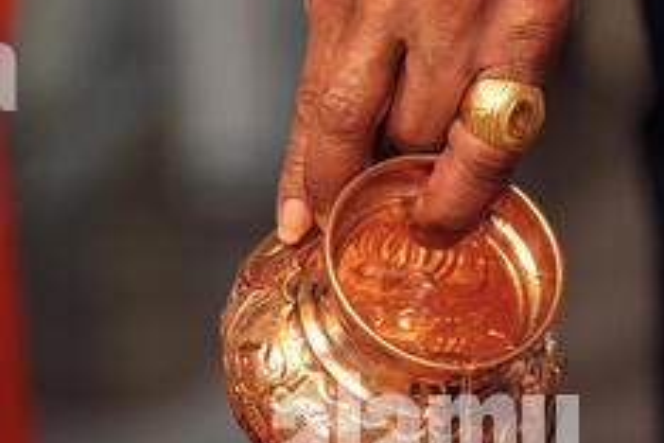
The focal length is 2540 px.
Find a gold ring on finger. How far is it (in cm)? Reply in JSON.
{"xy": [503, 115], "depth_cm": 73.2}
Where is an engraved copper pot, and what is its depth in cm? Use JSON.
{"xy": [384, 356], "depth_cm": 71.7}
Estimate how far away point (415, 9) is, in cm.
74.6
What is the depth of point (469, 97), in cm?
74.6
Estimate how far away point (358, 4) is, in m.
0.756
